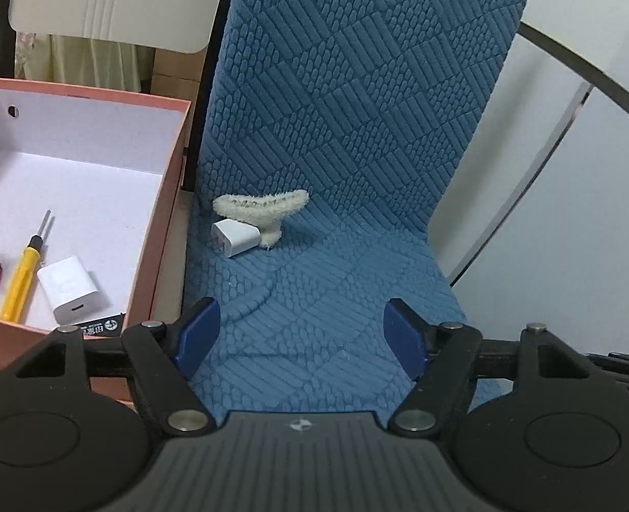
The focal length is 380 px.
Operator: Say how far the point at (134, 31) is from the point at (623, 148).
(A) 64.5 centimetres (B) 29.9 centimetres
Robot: (A)
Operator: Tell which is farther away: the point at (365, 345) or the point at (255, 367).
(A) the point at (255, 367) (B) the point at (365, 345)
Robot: (B)
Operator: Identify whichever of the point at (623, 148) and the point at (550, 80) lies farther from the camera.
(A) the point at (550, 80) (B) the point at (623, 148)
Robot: (A)
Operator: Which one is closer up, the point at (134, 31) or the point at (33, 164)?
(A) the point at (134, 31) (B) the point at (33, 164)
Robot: (A)
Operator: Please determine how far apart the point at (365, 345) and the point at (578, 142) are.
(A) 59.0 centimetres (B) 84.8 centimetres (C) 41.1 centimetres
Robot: (C)
